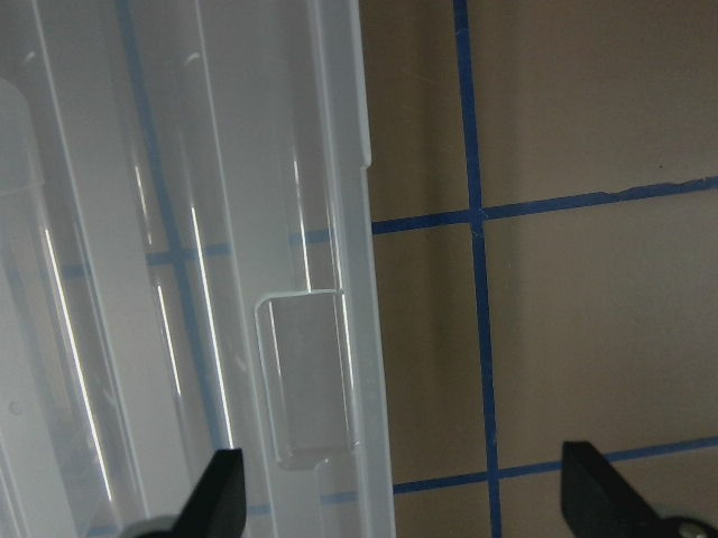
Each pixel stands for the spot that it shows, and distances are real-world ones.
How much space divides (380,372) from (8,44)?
350 millimetres

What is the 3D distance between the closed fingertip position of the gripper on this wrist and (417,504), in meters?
0.357

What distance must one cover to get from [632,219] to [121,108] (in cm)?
40.2

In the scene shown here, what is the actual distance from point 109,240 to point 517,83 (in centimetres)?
33.2

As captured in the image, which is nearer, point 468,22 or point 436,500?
point 468,22

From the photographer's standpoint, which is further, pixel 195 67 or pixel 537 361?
pixel 537 361

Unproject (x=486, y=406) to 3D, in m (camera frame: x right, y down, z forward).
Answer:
(0.109, 0.120, 0.456)

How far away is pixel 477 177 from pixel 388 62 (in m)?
0.109

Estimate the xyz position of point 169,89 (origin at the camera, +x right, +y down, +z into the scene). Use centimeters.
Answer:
(-13.9, -13.0, 37.7)

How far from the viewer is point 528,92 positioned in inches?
15.44

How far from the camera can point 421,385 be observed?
448 millimetres

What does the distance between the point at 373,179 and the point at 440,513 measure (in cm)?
31.2

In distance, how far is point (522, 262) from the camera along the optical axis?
1.395 ft

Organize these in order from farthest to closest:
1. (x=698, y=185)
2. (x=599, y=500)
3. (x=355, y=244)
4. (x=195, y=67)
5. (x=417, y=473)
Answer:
(x=417, y=473) > (x=698, y=185) > (x=195, y=67) > (x=355, y=244) > (x=599, y=500)

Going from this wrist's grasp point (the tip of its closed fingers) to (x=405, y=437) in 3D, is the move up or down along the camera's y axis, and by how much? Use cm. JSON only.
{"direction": "down", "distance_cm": 9.1}

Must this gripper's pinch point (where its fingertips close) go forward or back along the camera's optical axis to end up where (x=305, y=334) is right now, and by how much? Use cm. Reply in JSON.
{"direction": "forward", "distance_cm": 26.4}

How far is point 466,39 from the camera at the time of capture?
14.98 inches

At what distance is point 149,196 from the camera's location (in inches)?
15.57

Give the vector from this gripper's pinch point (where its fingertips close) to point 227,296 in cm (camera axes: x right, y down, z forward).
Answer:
(-11.9, -3.6, 25.8)

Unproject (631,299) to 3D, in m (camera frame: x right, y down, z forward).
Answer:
(0.226, 0.026, 0.438)

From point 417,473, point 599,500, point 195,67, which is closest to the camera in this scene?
point 599,500

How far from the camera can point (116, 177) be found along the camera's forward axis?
0.391 m

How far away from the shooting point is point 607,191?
414 millimetres

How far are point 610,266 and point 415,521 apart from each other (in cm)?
28.7

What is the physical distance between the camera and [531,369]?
1.474 ft

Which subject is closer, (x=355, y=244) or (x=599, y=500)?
(x=599, y=500)

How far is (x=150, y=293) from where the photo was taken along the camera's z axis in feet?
1.358
